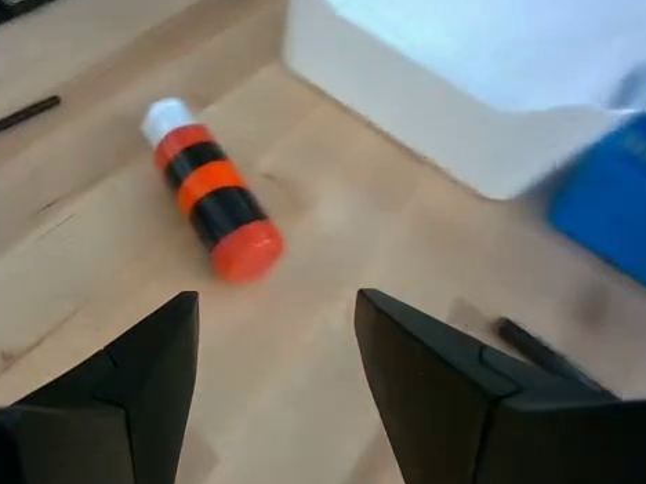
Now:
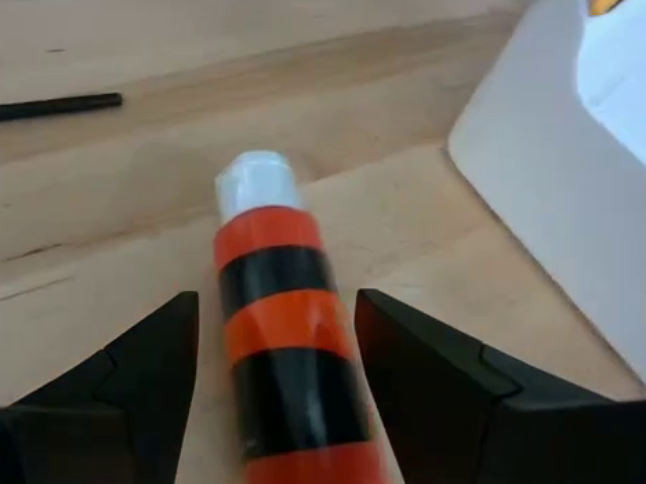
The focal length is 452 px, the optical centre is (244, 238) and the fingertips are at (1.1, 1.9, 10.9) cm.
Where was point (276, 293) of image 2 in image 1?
[194, 169]
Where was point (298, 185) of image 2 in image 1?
[193, 112]
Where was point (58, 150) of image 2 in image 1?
[33, 144]
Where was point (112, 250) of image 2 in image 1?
[92, 191]
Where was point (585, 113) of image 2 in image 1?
[335, 14]
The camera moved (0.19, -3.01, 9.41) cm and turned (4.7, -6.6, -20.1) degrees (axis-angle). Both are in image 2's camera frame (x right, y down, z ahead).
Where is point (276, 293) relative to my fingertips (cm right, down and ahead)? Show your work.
Same point in image 1: (194, 169)
Lens distortion: small
Corrected for the turn = (194, 169) rotated by (-4.7, 6.6, 20.1) degrees = (265, 202)
Disparity in y = 202 − 293 = -91 px
Pixels from centre = 202 − 238 = -36 px
Depth = (focal length × move down − pixels from centre × move ahead) ÷ disparity = (452 × (-3.01) − (-36) × 9.41) ÷ (-91) = (-1360.52 − (-338.76)) ÷ (-91) = -1021.76 ÷ (-91) = 11.2 cm
Right of the camera = (x − centre x) × depth ÷ focal length = (276 − 244) × 11.2 ÷ 452 = 0.8 cm
Down from the camera = (y − centre y) × depth ÷ focal length = (293 − 238) × 11.2 ÷ 452 = 1.4 cm
From the fingertips = (right, down, depth) − fingertips = (0.8, 1.4, 11.2) − (1.1, 1.9, 10.9) = (-0.3, -0.5, 0.3) cm
Would closing now pinch that exact spot? yes
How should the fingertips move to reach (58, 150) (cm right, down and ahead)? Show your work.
Same point in image 1: (33, 144)
Lens distortion: small
Corrected for the turn = (33, 144) rotated by (-4.7, 6.6, 20.1) degrees = (131, 131)
Disparity in x = 131 − 58 = 73 px
Pixels from centre = 131 − 244 = -113 px
Depth = (focal length × move right − pixels from centre × move ahead) ÷ disparity = (452 × 0.19 − (-113) × 9.41) ÷ 73 = (85.88 − (-1063.33)) ÷ 73 = 1149.21 ÷ 73 = 15.7 cm
Right of the camera = (x − centre x) × depth ÷ focal length = (58 − 244) × 15.7 ÷ 452 = -6.5 cm
Down from the camera = (y − centre y) × depth ÷ focal length = (150 − 238) × 15.7 ÷ 452 = -3.1 cm
From the fingertips = (right, down, depth) − fingertips = (-6.5, -3.1, 15.7) − (1.1, 1.9, 10.9) = (-7.6, -5.0, 4.8) cm
Would closing now pinch that exact spot? no
